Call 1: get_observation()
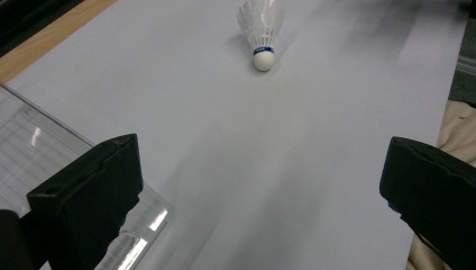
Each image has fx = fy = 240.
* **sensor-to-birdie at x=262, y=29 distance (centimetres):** 29.3
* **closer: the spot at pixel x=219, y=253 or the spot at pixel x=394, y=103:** spot at pixel x=219, y=253
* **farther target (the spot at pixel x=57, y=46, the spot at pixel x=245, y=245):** spot at pixel x=57, y=46
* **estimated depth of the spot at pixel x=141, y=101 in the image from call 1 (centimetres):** 29.1
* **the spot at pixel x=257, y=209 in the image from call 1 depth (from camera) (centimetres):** 22.3
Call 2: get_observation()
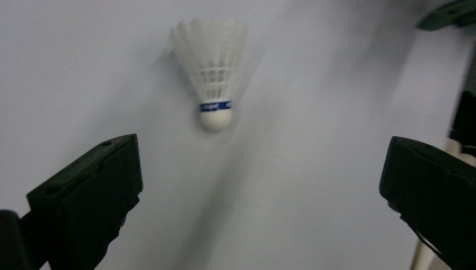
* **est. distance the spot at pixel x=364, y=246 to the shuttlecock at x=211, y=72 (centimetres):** 19.3
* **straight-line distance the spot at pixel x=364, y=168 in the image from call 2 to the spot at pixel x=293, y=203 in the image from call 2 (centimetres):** 7.4
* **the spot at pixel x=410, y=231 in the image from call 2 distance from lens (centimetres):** 21.4
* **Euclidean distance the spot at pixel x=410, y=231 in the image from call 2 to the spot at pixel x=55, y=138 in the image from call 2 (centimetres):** 31.1
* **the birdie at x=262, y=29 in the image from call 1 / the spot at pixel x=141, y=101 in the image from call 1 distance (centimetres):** 16.8
